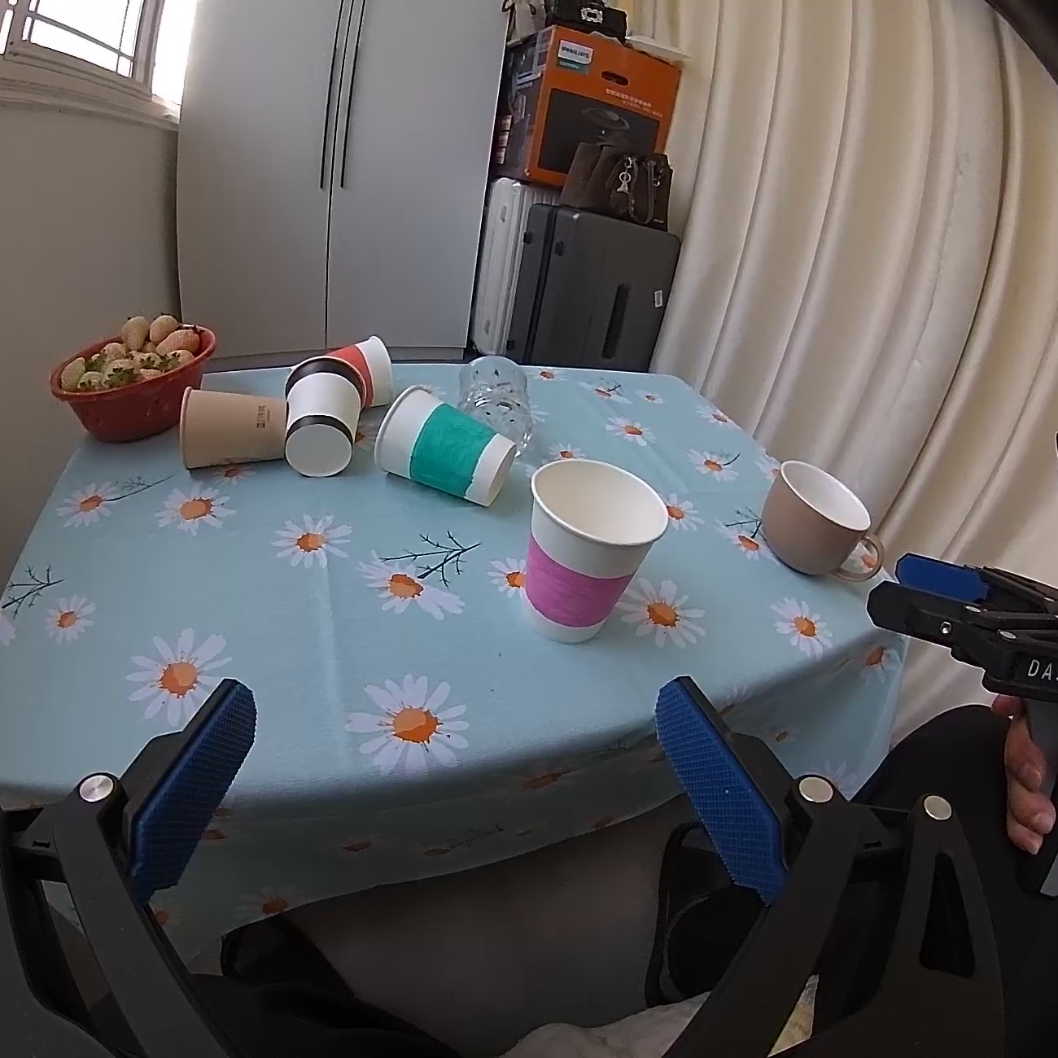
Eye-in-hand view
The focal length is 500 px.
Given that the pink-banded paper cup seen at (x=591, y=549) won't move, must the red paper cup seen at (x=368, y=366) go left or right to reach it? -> right
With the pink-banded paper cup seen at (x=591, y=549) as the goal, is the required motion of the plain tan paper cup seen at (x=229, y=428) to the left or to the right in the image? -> right
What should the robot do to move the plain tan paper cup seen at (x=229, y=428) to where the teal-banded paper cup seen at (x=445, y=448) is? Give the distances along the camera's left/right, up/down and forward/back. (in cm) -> 17 right, then 2 down, then 0 back
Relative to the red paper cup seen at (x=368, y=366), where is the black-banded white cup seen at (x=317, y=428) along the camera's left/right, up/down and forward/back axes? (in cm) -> 2 left, then 8 down, then 9 back
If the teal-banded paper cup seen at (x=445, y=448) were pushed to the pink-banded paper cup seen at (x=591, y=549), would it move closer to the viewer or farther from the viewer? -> closer
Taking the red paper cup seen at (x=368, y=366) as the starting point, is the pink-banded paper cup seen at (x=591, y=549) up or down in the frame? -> down
